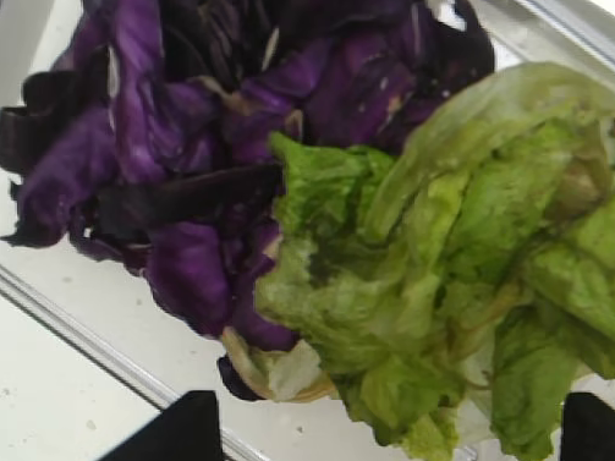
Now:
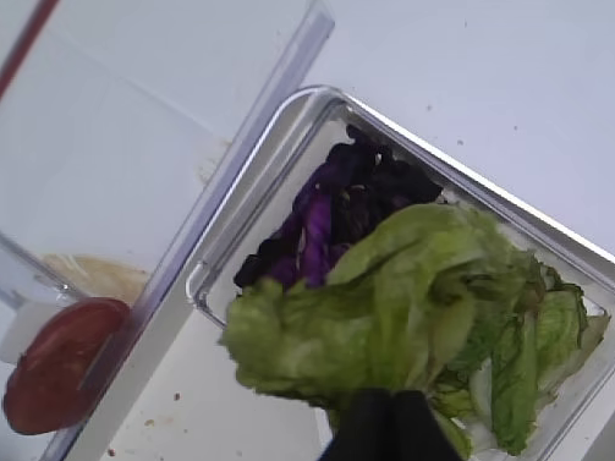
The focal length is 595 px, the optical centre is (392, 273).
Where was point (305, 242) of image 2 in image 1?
[119, 77]
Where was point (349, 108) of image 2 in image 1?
out of view
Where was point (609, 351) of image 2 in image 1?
out of view
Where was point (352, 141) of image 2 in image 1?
out of view
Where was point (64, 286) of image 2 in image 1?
out of view
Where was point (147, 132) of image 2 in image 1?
out of view
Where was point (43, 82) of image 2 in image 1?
out of view
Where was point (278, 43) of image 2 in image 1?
out of view
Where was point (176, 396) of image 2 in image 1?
out of view
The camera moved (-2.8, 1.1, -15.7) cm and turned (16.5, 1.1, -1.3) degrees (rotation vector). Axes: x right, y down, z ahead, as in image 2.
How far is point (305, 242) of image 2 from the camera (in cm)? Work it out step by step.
Same point in image 1: (119, 77)
Lens distortion: small
Corrected for the turn = (119, 77) rotated by (-16.5, -1.1, 1.3) degrees = (122, 248)
Shift in x = 122 - 305 = -183 px
Pixels from centre = 122 - 392 = -270 px
Depth = (focal length * move right - pixels from centre * move ahead) / shift = (595 * (-2.8) - (-270) * (-15.7)) / (-183) = (-1666 - 4239) / (-183) = -5905 / (-183) = 32.3 cm
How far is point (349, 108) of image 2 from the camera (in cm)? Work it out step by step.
Same point in image 1: out of view, so can't triangulate
Depth ~ 34.4 cm
